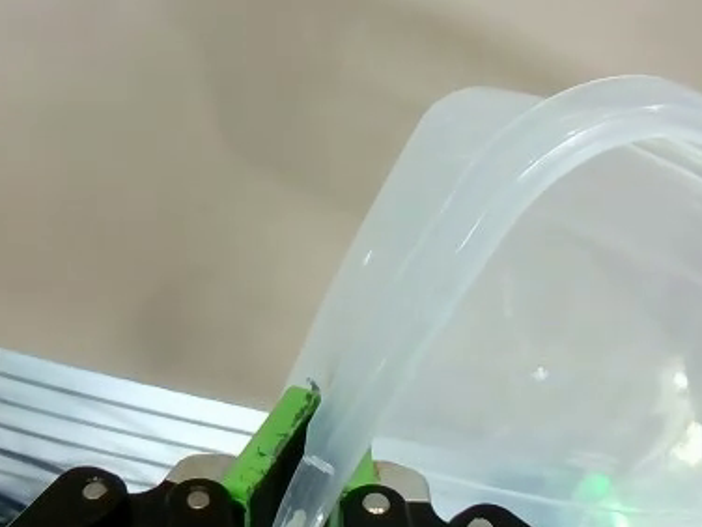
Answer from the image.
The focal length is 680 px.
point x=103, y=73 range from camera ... 279mm.
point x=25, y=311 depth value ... 310mm.
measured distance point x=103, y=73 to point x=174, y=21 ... 39mm.
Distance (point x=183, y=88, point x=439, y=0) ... 132mm.
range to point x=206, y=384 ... 358mm.
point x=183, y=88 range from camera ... 294mm.
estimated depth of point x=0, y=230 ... 291mm.
